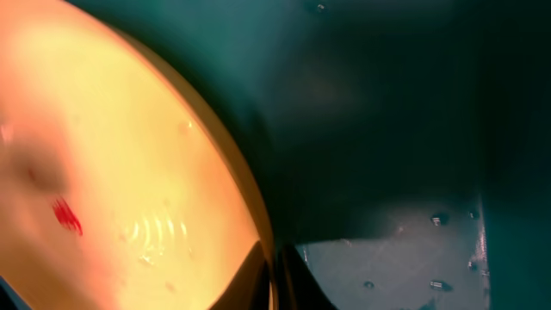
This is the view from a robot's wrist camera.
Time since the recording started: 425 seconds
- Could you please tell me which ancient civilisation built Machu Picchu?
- Machu Picchu was built by the Inca civilisation.
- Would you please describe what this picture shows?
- A large, pale, rounded dish with a small red mark fills the left side, beside a dark teal area and a grey patch with droplets, with dark gripper tips at the bottom edge.
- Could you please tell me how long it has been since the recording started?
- It has been 425 seconds since the recording started.
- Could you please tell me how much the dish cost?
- Sorry, I can't tell from the photo.
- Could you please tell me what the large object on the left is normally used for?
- It looks like a plate or shallow dish, which is normally used for serving food.
- fingers to the plate at (113, 129) how far
- 8.0 centimetres
